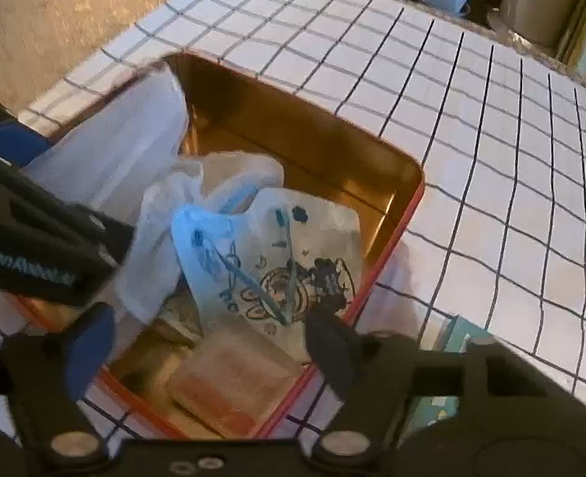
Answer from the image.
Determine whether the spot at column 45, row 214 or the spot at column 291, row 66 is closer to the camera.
It's the spot at column 45, row 214.
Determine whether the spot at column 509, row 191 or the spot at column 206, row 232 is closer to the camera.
It's the spot at column 206, row 232.
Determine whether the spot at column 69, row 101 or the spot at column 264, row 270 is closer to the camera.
It's the spot at column 264, row 270.
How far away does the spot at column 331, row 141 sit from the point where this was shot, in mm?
About 264 millimeters from the camera.
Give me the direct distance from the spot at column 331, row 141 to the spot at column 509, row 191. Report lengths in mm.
Around 160 millimeters.
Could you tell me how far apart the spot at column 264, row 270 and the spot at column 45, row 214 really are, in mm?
Best guess: 134 millimeters.
